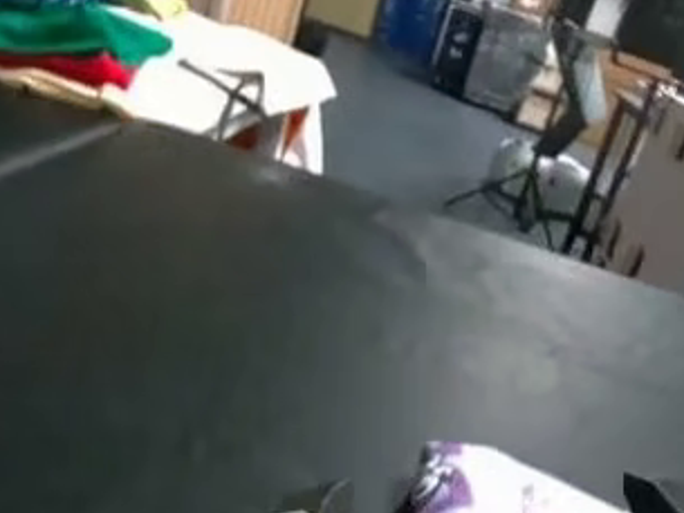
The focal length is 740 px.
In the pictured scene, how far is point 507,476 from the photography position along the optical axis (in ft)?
0.870

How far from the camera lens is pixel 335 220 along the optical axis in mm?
554

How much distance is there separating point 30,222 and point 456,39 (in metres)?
6.502

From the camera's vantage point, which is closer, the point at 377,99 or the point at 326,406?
the point at 326,406

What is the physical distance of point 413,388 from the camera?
1.214ft

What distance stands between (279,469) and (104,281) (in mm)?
157

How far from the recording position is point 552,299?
20.71 inches

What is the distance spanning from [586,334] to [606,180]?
10.665 feet

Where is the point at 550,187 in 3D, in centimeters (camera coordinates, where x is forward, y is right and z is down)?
(371.6, 107.5, -35.9)

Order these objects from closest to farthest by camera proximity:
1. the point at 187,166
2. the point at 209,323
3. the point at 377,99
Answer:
1. the point at 209,323
2. the point at 187,166
3. the point at 377,99

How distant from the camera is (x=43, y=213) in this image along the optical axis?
44.9cm

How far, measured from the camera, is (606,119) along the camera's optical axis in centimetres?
380.2

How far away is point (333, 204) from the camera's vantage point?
582mm

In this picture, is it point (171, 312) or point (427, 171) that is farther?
point (427, 171)

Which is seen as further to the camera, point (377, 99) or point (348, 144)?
point (377, 99)

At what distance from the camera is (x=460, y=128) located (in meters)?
5.042

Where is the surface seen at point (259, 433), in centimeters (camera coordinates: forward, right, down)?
(31.1, -3.4, 7.4)

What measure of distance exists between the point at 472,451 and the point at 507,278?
274 millimetres

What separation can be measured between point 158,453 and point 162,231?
20.4cm

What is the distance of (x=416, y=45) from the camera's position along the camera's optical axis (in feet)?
22.843

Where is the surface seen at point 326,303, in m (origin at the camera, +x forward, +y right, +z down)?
(0.432, -0.008, 0.028)

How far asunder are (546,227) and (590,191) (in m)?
0.292

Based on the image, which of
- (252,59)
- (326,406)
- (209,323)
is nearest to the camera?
(326,406)
